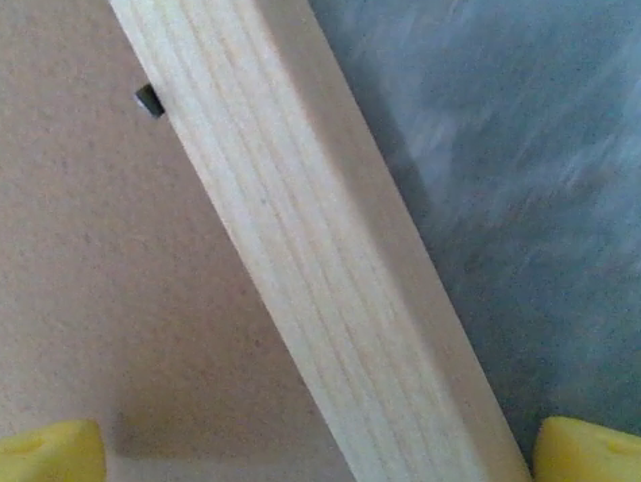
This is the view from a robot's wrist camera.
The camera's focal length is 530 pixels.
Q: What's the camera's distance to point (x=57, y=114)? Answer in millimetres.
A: About 107 millimetres.
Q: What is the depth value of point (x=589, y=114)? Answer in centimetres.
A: About 7.8 centimetres.
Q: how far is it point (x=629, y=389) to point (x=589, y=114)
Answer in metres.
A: About 0.045 metres.
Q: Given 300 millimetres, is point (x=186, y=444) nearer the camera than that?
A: Yep.
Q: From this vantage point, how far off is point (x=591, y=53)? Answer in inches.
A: About 3.0 inches.
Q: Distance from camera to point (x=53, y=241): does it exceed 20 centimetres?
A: Nope.
